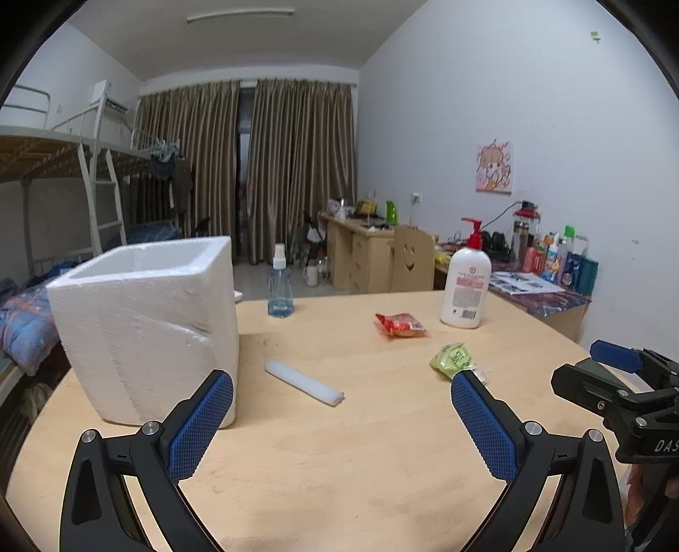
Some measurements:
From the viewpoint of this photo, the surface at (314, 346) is thirty-seven centimetres away.
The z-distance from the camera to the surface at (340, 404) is twenty-seven centimetres.
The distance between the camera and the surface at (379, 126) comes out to two hundred fifty-six centimetres.
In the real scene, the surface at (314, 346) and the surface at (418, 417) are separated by eighteen centimetres, point to point.
